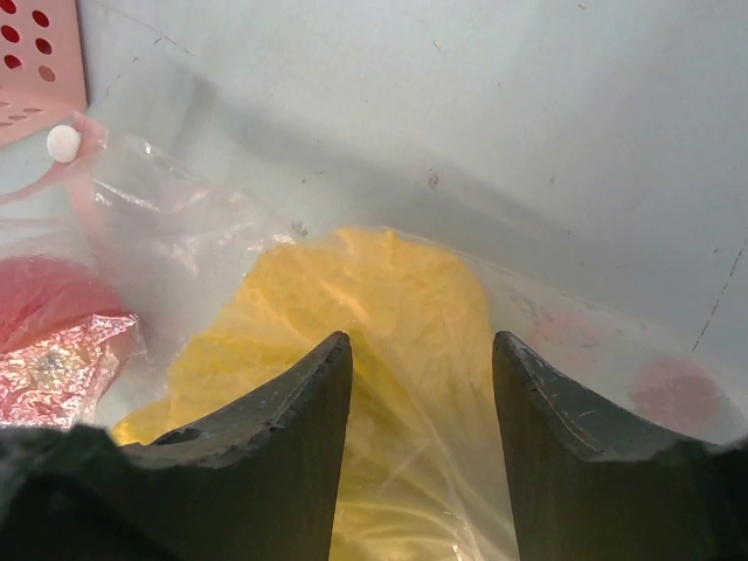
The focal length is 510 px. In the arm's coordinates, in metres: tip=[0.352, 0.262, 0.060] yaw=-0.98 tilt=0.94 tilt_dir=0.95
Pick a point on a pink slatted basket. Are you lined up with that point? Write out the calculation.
Pink slatted basket: pixel (4, 69)
Where the gripper would land if it went straight down: (427, 339)
Error right in the picture: about -0.229 m
Error up in the picture: about 0.122 m
Picture right, in the arm's axes = (cos(yaw), sin(yaw)) = (cos(-0.98), sin(-0.98)) = (0.557, -0.830)
Picture up, in the arm's axes = (-sin(yaw), cos(yaw)) = (0.830, 0.557)
Move = error right * picture right + error up * picture up = -0.229 * (0.557, -0.830) + 0.122 * (0.830, 0.557) = (-0.026, 0.258) m
Goal = tip + move = (0.352, 0.262) + (-0.026, 0.258) = (0.326, 0.520) m
Distance to move = sqrt((-0.026)^2 + 0.258^2) = 0.259 m
Lined up (within 0.02 m)? 0.259 >= 0.02, so no
